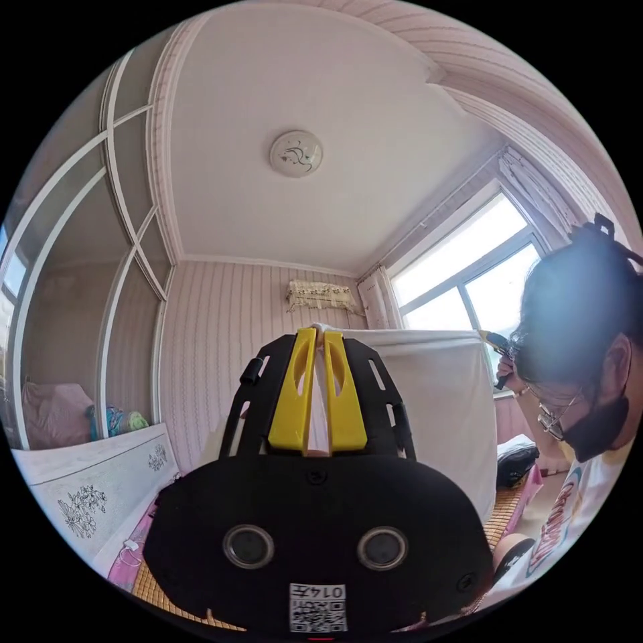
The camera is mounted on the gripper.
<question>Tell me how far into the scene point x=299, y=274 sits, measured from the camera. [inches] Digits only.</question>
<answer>97.3</answer>
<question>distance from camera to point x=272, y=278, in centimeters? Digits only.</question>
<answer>229.9</answer>
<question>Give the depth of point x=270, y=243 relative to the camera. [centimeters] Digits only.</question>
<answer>200.3</answer>
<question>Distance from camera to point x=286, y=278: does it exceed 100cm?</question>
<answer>yes</answer>
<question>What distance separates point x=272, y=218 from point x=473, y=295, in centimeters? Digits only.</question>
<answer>241.4</answer>
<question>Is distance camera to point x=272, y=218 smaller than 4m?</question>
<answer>yes</answer>
